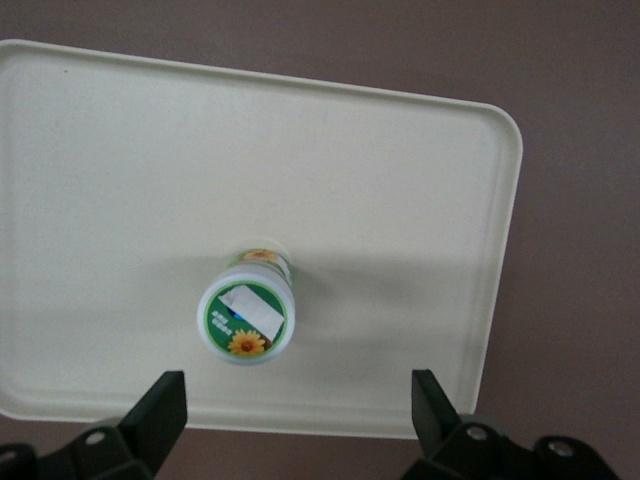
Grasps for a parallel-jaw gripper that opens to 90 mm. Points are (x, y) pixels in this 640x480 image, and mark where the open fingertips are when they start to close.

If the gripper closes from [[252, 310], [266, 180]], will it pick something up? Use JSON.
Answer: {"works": false, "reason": "finger_hits_object"}

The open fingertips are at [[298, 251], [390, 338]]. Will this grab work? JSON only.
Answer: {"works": false, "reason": "misses"}

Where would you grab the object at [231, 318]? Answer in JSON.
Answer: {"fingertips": [[191, 284], [308, 318]]}

